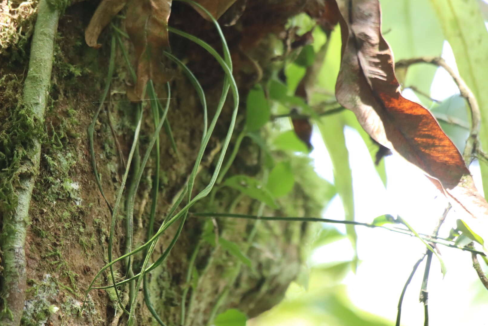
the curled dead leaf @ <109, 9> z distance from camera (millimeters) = 391
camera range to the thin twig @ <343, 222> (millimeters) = 399
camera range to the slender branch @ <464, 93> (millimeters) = 443
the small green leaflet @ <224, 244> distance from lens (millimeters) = 472
